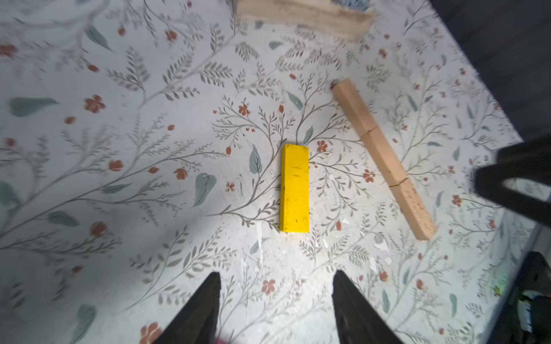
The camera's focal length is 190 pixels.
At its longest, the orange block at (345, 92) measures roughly 72 mm.
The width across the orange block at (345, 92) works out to 28 mm.
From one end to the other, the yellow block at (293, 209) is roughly 88 mm.
